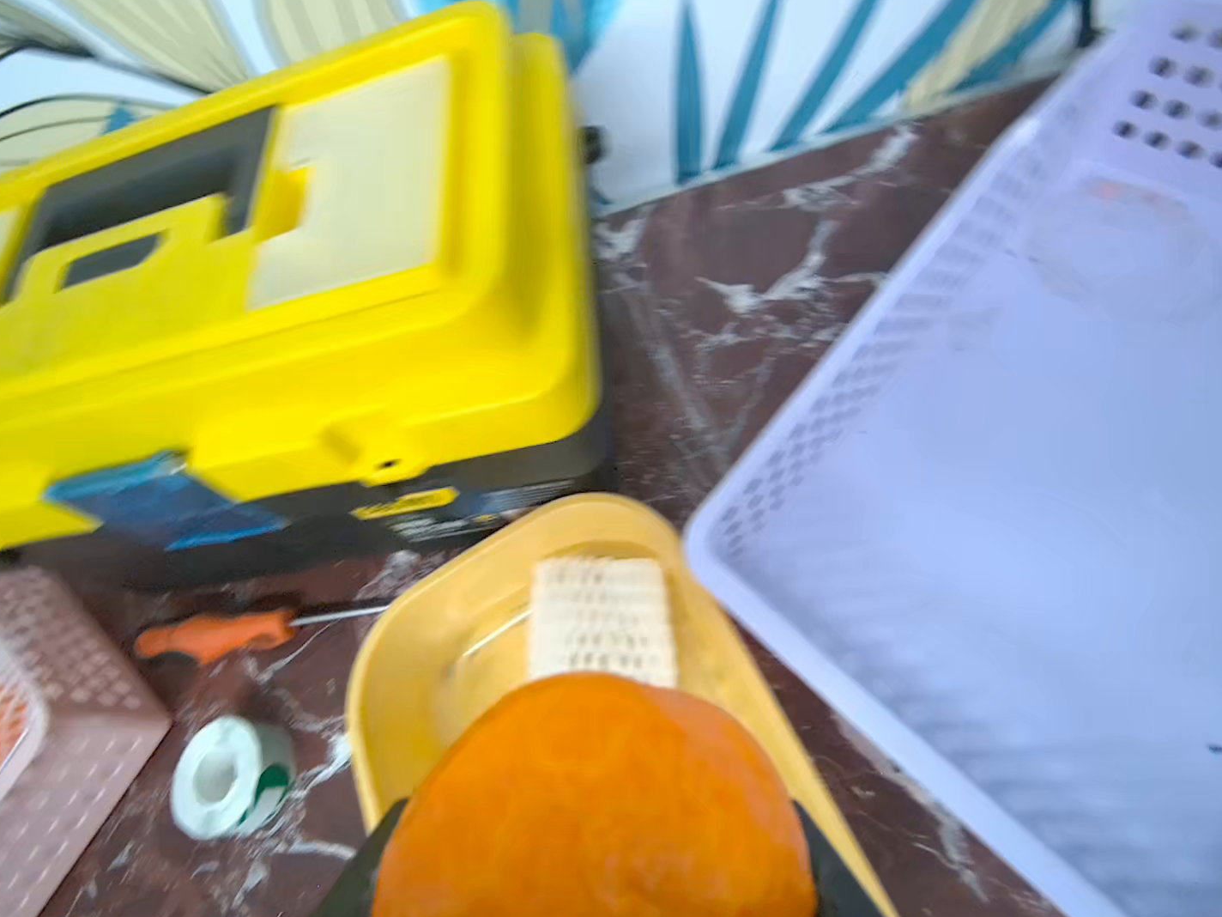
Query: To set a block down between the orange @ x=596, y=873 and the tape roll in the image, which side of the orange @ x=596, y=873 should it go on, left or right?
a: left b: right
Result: a
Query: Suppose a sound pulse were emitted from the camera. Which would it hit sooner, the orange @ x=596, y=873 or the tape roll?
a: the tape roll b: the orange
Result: b
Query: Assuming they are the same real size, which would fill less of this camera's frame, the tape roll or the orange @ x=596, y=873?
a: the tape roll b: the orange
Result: a
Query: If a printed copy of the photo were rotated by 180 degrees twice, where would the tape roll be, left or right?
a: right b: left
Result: b
